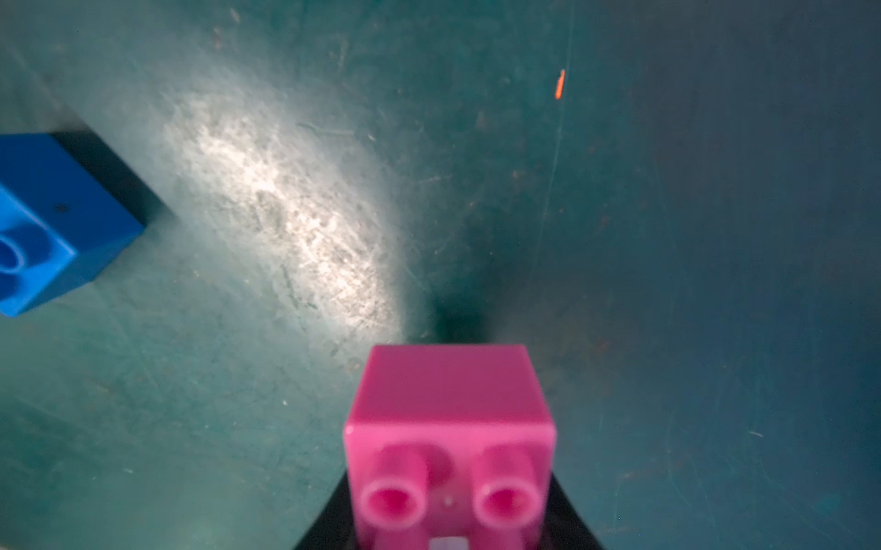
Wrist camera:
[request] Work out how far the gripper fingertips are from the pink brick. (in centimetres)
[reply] About 3.9 cm
